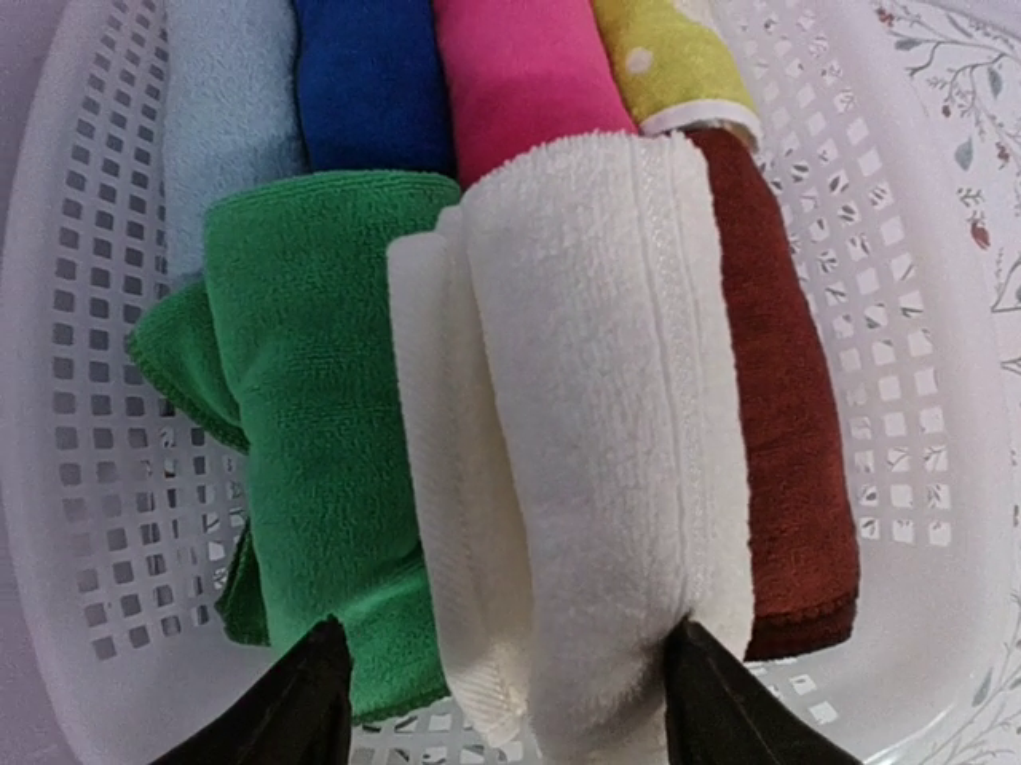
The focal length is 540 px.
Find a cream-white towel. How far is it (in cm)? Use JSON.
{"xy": [594, 239], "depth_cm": 8.3}
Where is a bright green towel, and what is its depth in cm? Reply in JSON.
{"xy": [295, 247], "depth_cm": 11.8}
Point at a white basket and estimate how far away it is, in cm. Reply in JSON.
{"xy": [122, 498], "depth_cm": 15.4}
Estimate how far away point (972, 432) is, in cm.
10.4
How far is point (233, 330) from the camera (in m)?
0.121
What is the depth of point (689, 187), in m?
0.087
